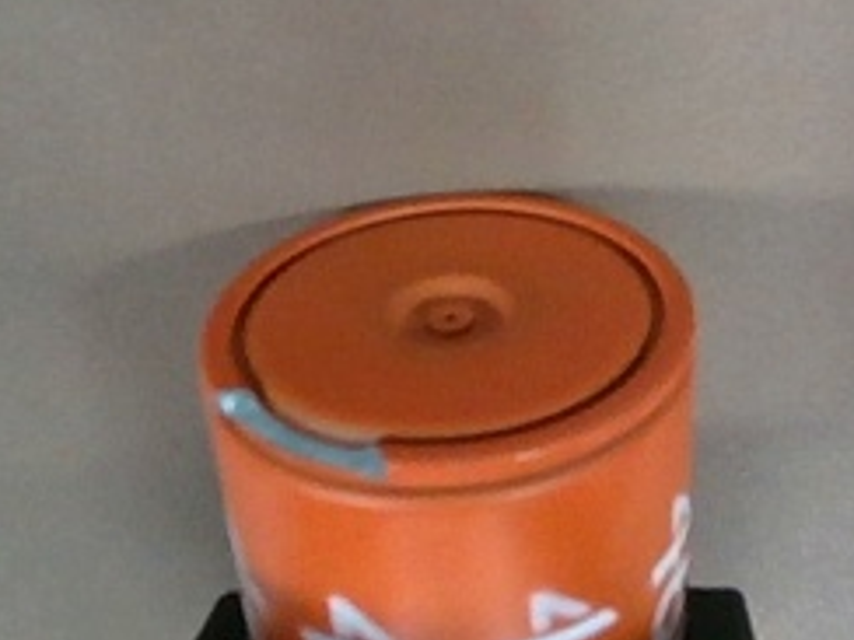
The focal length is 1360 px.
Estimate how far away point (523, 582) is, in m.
0.116
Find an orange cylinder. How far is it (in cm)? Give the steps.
Location: (453, 379)
Endpoints: (243, 585), (684, 585)
Span in pixels = 684 - 243 = 441 px
True span ≈ 4.1 cm
Depth = focal length * true span / span in pixels = 1360 * 4.1 / 441 = 12.6 cm
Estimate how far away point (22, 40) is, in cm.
13.1
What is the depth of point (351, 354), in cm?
12.2
